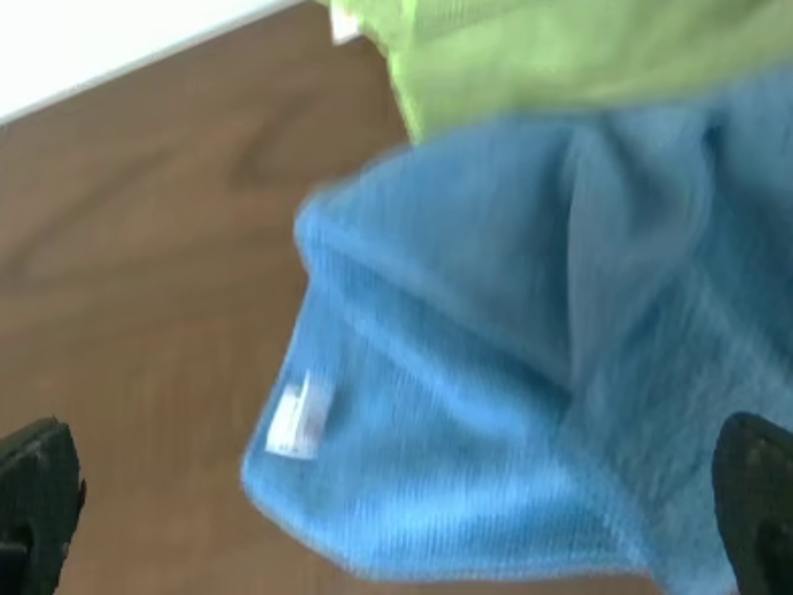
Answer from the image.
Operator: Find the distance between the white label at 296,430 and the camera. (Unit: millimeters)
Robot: 217 millimeters
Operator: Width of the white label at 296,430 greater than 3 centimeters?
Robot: no
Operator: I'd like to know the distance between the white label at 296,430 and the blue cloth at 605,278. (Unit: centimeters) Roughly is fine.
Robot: 11 centimeters
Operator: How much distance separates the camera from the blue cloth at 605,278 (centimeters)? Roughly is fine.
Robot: 16 centimeters
